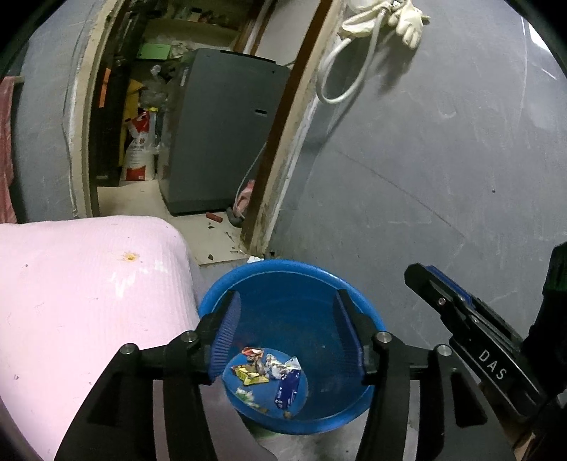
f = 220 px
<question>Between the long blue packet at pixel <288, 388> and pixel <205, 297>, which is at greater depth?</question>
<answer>The long blue packet at pixel <288, 388>.</answer>
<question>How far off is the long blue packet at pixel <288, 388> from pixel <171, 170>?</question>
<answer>Roughly 38.4 inches.</answer>
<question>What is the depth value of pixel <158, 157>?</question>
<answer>Roughly 48.8 inches.</answer>
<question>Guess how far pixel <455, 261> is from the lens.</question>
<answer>Roughly 16.8 inches.</answer>
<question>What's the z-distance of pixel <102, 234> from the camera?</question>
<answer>Roughly 6.5 inches.</answer>
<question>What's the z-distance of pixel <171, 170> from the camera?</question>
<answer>Roughly 34.8 inches.</answer>
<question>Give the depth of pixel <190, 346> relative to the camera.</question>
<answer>Roughly 2.7 inches.</answer>
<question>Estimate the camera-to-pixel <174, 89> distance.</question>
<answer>Roughly 33.0 inches.</answer>
